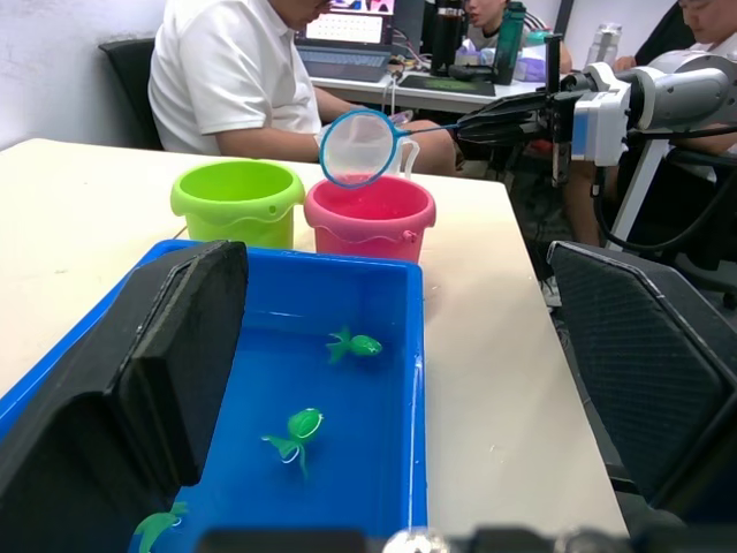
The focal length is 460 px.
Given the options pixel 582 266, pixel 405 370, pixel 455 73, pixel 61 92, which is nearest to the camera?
pixel 582 266

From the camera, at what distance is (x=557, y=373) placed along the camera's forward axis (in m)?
0.363

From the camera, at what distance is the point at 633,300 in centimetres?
7.0

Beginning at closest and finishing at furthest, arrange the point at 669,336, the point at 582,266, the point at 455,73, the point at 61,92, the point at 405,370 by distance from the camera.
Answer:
the point at 669,336
the point at 582,266
the point at 405,370
the point at 61,92
the point at 455,73

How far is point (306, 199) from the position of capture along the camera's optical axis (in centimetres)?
38.1

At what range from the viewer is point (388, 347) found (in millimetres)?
348

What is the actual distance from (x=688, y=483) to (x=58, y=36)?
40.89 inches

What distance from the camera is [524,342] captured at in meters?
0.391

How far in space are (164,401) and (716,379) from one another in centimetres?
7.2

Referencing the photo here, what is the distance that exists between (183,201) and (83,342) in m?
0.339

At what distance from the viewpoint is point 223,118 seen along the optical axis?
2.758 ft

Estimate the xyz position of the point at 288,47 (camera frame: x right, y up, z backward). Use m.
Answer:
(-0.167, 0.478, -0.949)

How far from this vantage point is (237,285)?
0.091 meters

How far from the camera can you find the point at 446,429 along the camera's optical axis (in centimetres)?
30.7

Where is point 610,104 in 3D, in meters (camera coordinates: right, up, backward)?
(0.181, 0.127, -0.334)

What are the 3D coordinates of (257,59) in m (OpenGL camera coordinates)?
(-0.215, 0.420, -0.878)

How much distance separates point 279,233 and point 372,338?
0.411 ft

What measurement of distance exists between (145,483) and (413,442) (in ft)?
0.521

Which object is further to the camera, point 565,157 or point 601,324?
point 565,157

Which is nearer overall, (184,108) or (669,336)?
(669,336)

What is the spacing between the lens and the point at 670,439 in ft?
0.209

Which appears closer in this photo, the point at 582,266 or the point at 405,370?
the point at 582,266

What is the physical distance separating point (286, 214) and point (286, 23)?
2.368 ft
